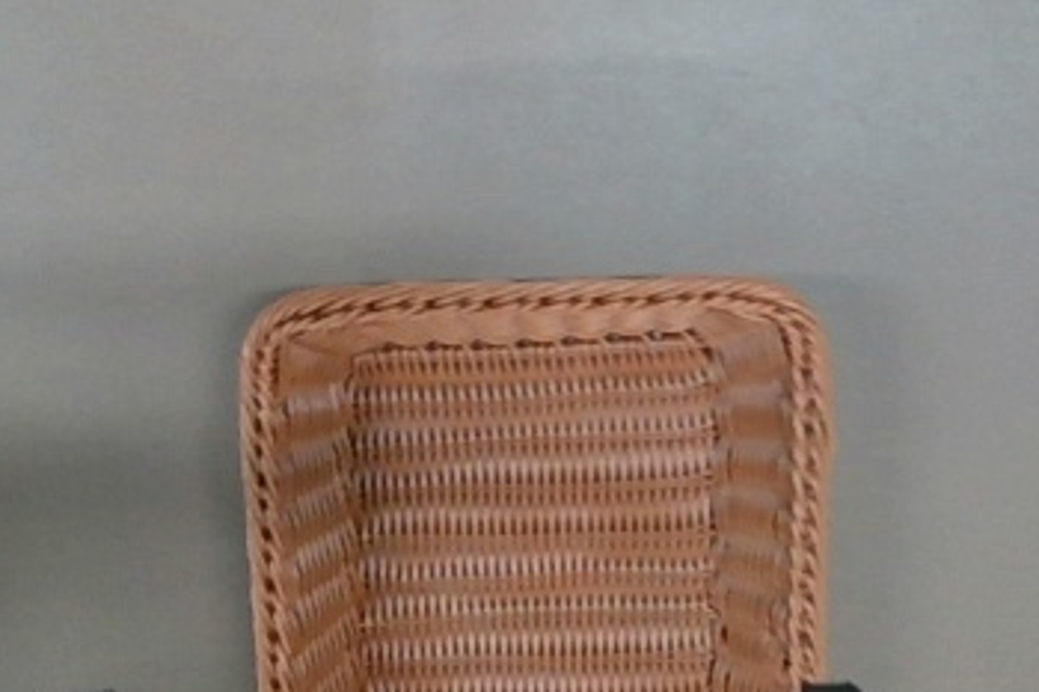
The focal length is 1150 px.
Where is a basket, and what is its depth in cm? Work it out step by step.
Pixel: (535, 500)
Edge pixels: (256, 638), (817, 638)
Size in pixels = 817 - 256 = 561 px
Real size ~ 24.3 cm
Depth = focal length * real size / size in pixels = 1150 * 24.3 / 561 = 49.8 cm
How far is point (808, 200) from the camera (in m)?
0.527
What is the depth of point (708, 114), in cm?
52.3
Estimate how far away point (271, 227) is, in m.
0.528
